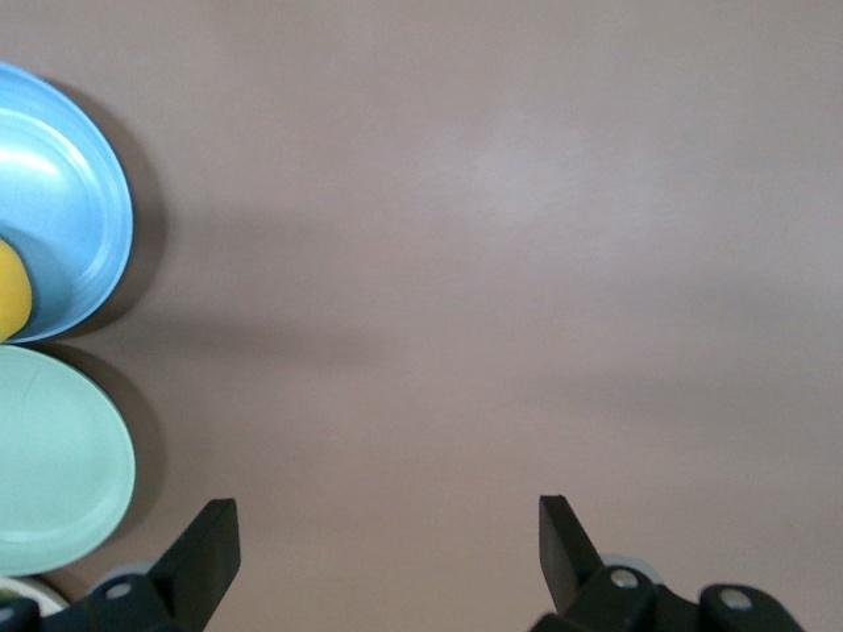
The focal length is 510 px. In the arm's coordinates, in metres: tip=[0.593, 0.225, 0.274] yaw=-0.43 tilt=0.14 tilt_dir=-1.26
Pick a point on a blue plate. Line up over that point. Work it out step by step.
Blue plate: at (66, 203)
Going straight down, the gripper lands at: (378, 319)
Error right in the image ≈ -0.230 m
Error up in the image ≈ 0.099 m
Image right, in the arm's axes = (cos(yaw), sin(yaw)) = (cos(-0.43), sin(-0.43)) = (0.909, -0.417)
Image up, in the arm's axes = (-sin(yaw), cos(yaw)) = (0.417, 0.909)
Move = error right × image right + error up × image up = -0.230 × (0.909, -0.417) + 0.099 × (0.417, 0.909) = (-0.168, 0.186) m
Goal = tip + move = (0.593, 0.225) + (-0.168, 0.186) = (0.425, 0.411) m
Distance to move = √((-0.168)² + 0.186²) = 0.251 m
Lined up before moving (within 0.02 m)? 0.251 ≥ 0.02, so no
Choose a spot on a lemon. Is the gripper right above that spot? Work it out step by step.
Lemon: at (16, 290)
Going straight down, the gripper lands at: (378, 319)
Error right in the image ≈ -0.256 m
Error up in the image ≈ 0.039 m
Image right, in the arm's axes = (cos(yaw), sin(yaw)) = (cos(-0.43), sin(-0.43)) = (0.909, -0.417)
Image up, in the arm's axes = (-sin(yaw), cos(yaw)) = (0.417, 0.909)
Move = error right × image right + error up × image up = -0.256 × (0.909, -0.417) + 0.039 × (0.417, 0.909) = (-0.216, 0.142) m
Goal = tip + move = (0.593, 0.225) + (-0.216, 0.142) = (0.377, 0.367) m
Distance to move = √((-0.216)² + 0.142²) = 0.258 m
Lined up (within 0.02 m)? 0.258 ≥ 0.02, so no
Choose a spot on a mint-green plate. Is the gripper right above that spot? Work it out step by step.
Mint-green plate: at (66, 444)
Going straight down, the gripper lands at: (378, 319)
Error right in the image ≈ -0.261 m
Error up in the image ≈ -0.095 m
Image right, in the arm's axes = (cos(yaw), sin(yaw)) = (cos(-0.43), sin(-0.43)) = (0.909, -0.417)
Image up, in the arm's axes = (-sin(yaw), cos(yaw)) = (0.417, 0.909)
Move = error right × image right + error up × image up = -0.261 × (0.909, -0.417) + (-0.095) × (0.417, 0.909) = (-0.277, 0.022) m
Goal = tip + move = (0.593, 0.225) + (-0.277, 0.022) = (0.316, 0.247) m
Distance to move = √((-0.277)² + 0.022²) = 0.278 m
Lined up (within 0.02 m)? 0.278 ≥ 0.02, so no
